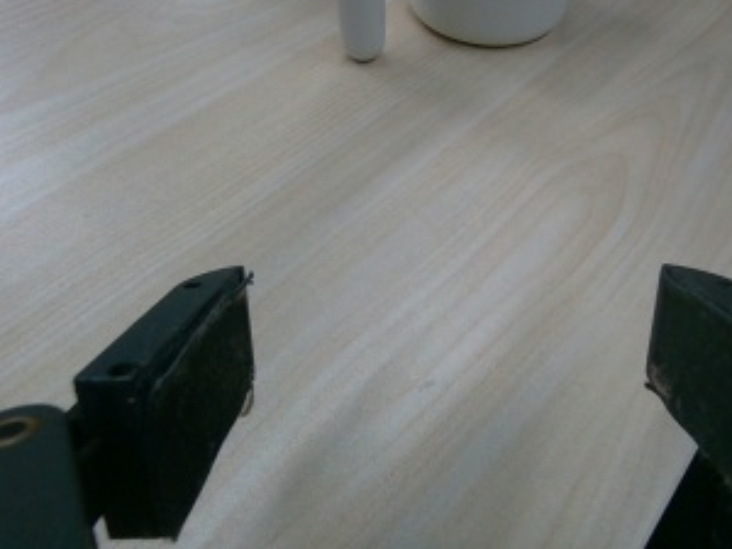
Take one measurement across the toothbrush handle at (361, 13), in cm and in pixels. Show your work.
Physical span ≈ 1.6 cm
Edges: (340, 13), (384, 13)
Apparent span = 384 - 340 = 44 px
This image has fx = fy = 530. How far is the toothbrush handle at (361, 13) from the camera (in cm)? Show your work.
Distance = focal length × physical span / apparent span = 530 × 1.6 / 44 = 19.3 cm
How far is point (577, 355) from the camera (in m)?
0.140
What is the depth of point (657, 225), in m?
0.167
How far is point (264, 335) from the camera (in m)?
0.142
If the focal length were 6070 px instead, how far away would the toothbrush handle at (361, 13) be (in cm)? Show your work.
Distance = focal length × physical span / apparent span = 6070 × 1.6 / 44 = 220.7 cm
